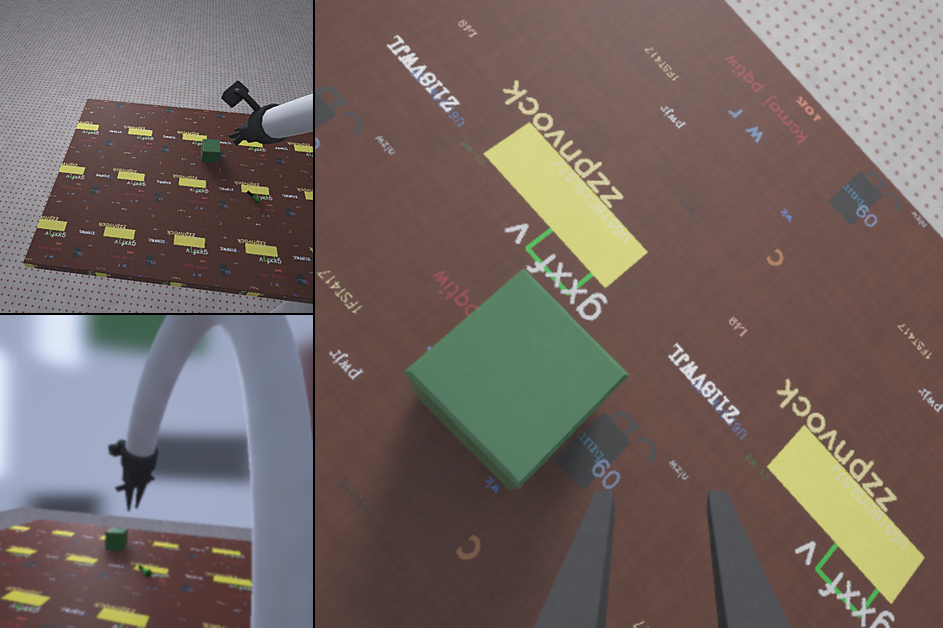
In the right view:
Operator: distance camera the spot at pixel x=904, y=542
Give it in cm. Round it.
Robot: 26 centimeters.
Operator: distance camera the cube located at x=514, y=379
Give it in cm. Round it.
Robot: 19 centimeters.
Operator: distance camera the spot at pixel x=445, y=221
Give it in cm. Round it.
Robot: 25 centimeters.
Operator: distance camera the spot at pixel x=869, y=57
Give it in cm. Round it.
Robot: 155 centimeters.
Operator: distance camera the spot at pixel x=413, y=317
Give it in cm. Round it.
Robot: 23 centimeters.
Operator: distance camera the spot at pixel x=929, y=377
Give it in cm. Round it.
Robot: 28 centimeters.
